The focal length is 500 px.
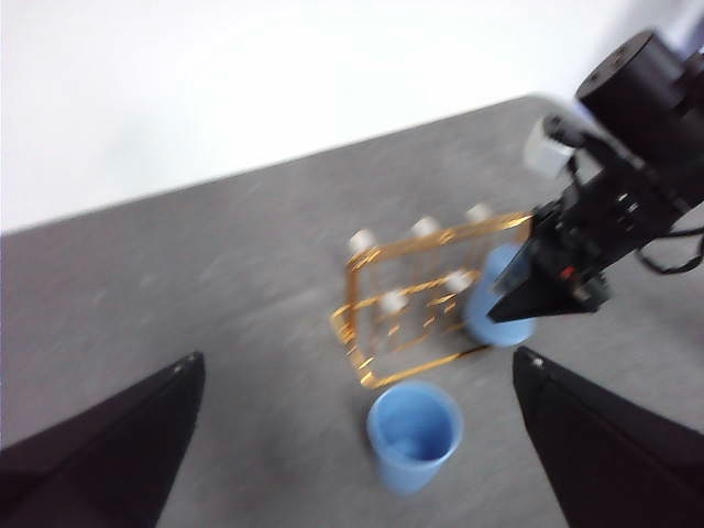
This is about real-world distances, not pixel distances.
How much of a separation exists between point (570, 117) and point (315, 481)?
2.997 feet

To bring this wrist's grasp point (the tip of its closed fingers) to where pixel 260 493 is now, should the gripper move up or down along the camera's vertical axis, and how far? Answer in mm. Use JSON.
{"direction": "down", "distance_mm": 213}

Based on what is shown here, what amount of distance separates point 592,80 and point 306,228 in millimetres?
526

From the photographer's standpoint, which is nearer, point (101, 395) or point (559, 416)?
point (559, 416)

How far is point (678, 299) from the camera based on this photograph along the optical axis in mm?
730

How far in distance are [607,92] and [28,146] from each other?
726mm

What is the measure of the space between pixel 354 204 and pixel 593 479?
30.29 inches

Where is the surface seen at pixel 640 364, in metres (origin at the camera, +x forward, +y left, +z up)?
(0.651, -0.364, -0.130)

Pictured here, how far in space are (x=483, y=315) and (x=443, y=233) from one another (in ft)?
0.408

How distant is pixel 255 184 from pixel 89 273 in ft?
0.982

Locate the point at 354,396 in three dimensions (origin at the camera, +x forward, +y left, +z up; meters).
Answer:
(0.604, 0.006, -0.160)

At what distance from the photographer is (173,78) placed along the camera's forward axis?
726 millimetres

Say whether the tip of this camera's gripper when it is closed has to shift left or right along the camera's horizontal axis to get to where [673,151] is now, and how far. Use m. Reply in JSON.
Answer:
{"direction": "right", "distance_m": 0.207}

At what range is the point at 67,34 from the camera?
623mm

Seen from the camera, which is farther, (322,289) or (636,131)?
(322,289)

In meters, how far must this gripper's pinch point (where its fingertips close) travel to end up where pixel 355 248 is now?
0.450

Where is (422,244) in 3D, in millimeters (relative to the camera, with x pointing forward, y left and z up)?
(551, -70, 22)

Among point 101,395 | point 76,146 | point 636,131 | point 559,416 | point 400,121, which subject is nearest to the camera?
point 559,416

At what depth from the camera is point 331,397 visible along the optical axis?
604mm

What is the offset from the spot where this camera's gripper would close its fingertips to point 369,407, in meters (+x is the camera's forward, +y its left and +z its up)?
(0.463, -0.011, -0.144)

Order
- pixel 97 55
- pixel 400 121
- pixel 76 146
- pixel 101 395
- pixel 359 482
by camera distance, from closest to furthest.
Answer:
pixel 359 482, pixel 101 395, pixel 97 55, pixel 76 146, pixel 400 121

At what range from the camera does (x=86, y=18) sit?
2.037 ft

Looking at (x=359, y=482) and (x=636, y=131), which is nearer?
(x=636, y=131)

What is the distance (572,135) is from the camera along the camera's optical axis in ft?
1.284

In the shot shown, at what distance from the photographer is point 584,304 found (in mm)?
424

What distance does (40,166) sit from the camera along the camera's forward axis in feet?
2.375

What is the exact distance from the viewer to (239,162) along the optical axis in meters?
0.883
